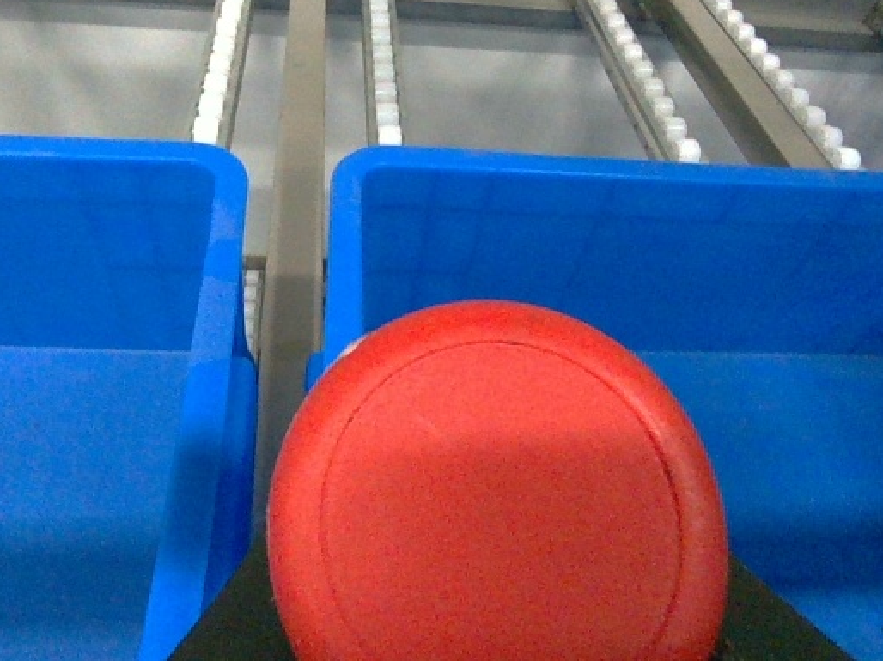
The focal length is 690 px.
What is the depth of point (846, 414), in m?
0.46
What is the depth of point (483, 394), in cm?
6.5
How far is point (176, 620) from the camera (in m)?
0.19
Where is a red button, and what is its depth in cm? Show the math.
Position in the image: (495, 481)
Endpoints: (274, 480), (715, 480)
Size in the image = 715 - 274 = 441 px
True size ≈ 4.2 cm
Distance = focal length * true size / size in the image = 690 * 4.2 / 441 = 6.6 cm
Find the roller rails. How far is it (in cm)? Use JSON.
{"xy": [382, 26], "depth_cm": 79.3}
